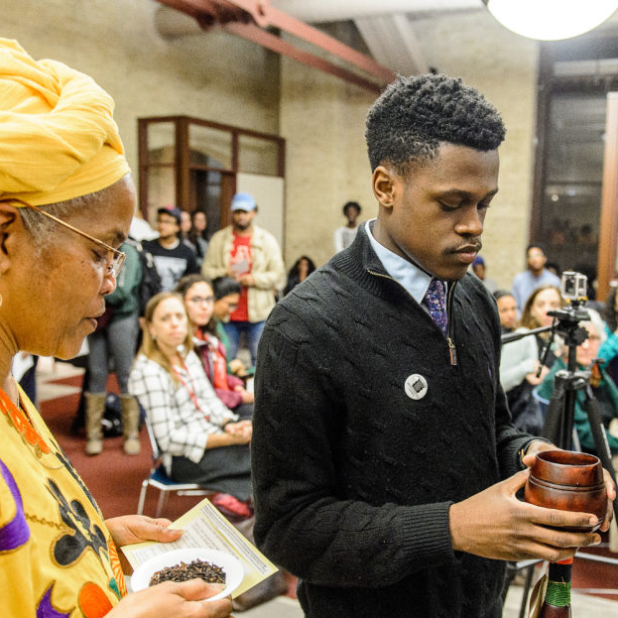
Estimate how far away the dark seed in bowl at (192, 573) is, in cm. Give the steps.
Opposite edges: (151, 576), (226, 575)
Physical span ≈ 11.1 cm
Apparent span = √((226 - 151)² + (576 - 575)²) = 75 px
Focal length ≈ 710 px
Depth = focal length · physical span / apparent span = 710 · 11.1 / 75 = 105.1 cm
